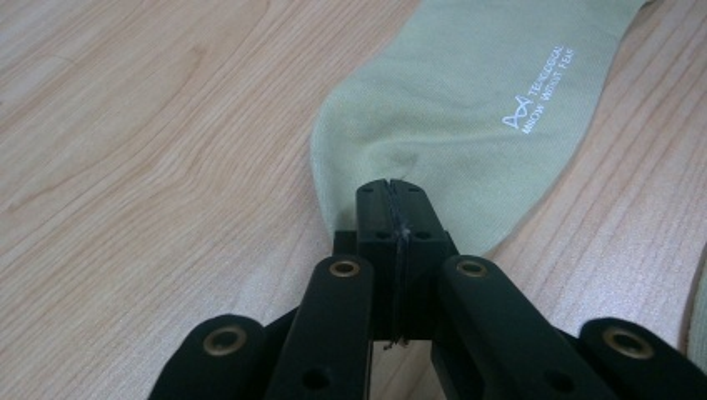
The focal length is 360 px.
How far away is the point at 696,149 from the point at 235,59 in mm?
172

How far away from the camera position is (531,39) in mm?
135

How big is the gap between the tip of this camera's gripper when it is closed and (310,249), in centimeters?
2.5

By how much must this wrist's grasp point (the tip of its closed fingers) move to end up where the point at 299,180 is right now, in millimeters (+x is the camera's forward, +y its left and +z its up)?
(14, 29, 13)

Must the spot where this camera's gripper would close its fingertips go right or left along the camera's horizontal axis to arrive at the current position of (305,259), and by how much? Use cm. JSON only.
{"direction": "left", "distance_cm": 2.5}

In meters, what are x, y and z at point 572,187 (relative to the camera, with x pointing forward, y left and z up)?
(0.113, -0.069, 0.004)

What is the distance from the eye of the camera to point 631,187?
0.110m

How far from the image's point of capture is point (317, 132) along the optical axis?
0.362ft

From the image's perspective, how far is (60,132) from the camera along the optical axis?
15.4 cm

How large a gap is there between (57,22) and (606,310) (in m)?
0.273

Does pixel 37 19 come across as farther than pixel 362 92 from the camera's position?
Yes

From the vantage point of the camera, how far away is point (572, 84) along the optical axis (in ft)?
0.414

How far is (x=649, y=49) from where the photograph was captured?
13.1 cm

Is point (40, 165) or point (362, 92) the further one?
point (40, 165)

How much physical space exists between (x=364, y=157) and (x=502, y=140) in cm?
4.0

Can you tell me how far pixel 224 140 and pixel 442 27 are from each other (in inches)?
3.76

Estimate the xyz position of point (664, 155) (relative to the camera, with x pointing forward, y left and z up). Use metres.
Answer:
(0.113, -0.099, 0.014)

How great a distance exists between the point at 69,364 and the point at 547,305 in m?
0.143

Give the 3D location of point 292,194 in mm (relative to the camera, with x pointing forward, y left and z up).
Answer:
(125, 20, 2)

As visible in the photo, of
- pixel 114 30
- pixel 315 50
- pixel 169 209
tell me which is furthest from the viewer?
pixel 114 30

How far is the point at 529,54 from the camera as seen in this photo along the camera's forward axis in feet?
0.435

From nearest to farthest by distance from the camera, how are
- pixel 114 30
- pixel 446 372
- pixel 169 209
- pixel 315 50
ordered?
pixel 446 372
pixel 169 209
pixel 315 50
pixel 114 30

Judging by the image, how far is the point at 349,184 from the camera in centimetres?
10.5

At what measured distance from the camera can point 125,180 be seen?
0.452ft

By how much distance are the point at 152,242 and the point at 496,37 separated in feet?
0.482

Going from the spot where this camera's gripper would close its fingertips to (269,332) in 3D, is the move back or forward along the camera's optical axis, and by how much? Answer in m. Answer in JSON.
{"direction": "back", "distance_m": 0.049}
